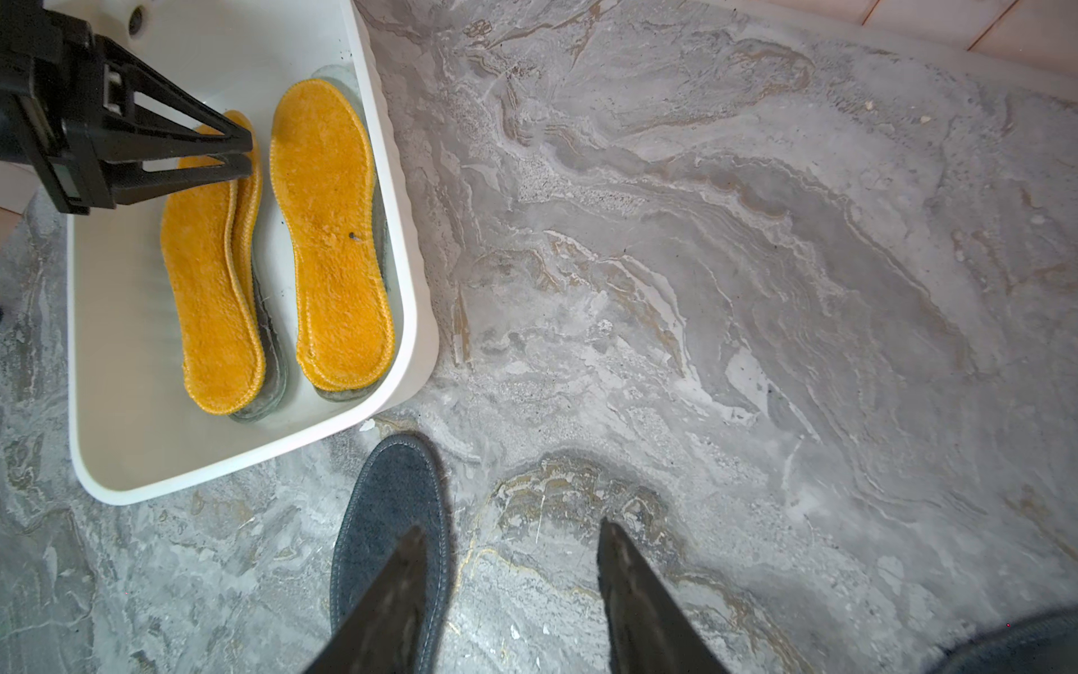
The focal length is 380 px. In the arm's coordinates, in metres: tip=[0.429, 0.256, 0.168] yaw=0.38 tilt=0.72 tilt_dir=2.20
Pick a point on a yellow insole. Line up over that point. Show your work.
Yellow insole: pixel (320, 144)
Going straight down, the gripper lands at: (570, 476)
Gap right in the image ≈ -0.174 m
Gap up in the image ≈ 0.217 m
Image right, in the arm's axes = (cos(yaw), sin(yaw)) = (cos(0.38), sin(0.38)) = (0.929, 0.371)
Image up, in the arm's axes = (-sin(yaw), cos(yaw)) = (-0.371, 0.929)
Move = gap right × image right + gap up × image up = -0.174 × (0.929, 0.371) + 0.217 × (-0.371, 0.929) = (-0.242, 0.137) m
Goal = tip + move = (0.429, 0.256) + (-0.242, 0.137) = (0.187, 0.393) m
Distance to move = √((-0.242)² + 0.137²) = 0.278 m
Lined up already (within 0.02 m)? 0.278 ≥ 0.02, so no
